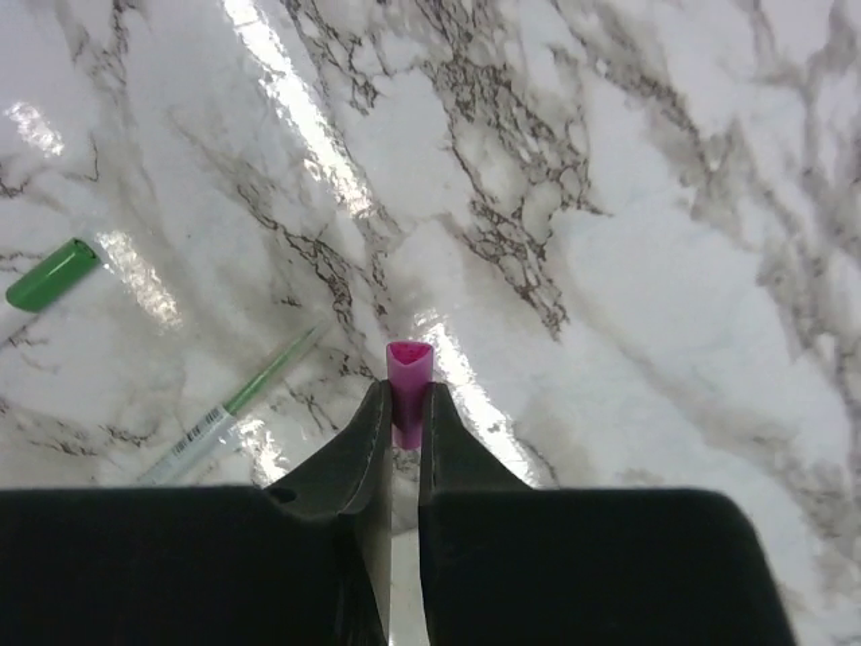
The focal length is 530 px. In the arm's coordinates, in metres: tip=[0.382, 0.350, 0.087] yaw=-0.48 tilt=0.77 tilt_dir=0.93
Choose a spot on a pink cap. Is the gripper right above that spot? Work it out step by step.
Pink cap: pixel (409, 361)
Where the gripper would land: (393, 354)
Error right in the image: about -0.002 m
Error up in the image: about 0.012 m
Image right, in the arm's axes = (cos(yaw), sin(yaw)) = (cos(-0.48), sin(-0.48)) = (0.887, -0.462)
Image up, in the arm's axes = (-sin(yaw), cos(yaw)) = (0.462, 0.887)
Move = error right * image right + error up * image up = -0.002 * (0.887, -0.462) + 0.012 * (0.462, 0.887) = (0.004, 0.012) m
New position = tip + move = (0.382, 0.350) + (0.004, 0.012) = (0.386, 0.362) m
Length of the move = sqrt(0.004^2 + 0.012^2) = 0.013 m
Lined up (within 0.02 m)? 0.013 < 0.02, so yes
